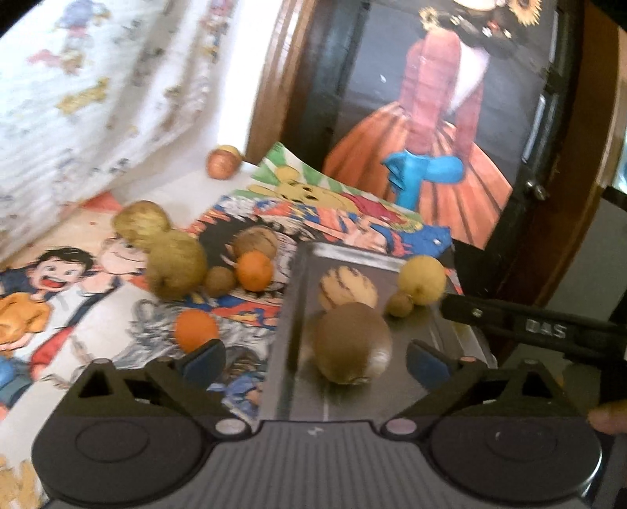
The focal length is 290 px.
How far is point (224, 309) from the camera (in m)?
0.24
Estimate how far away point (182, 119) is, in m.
0.39
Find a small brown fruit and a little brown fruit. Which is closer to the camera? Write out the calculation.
Small brown fruit: at (400, 304), depth ~ 28.1 cm
Little brown fruit: at (220, 280), depth ~ 24.2 cm
Comparison: 24.2 < 28.1
Closer to the camera: little brown fruit
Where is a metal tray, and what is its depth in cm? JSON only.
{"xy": [361, 255], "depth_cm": 37.1}
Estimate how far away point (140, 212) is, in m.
0.25
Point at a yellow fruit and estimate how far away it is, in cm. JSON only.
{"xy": [421, 279], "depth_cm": 28.9}
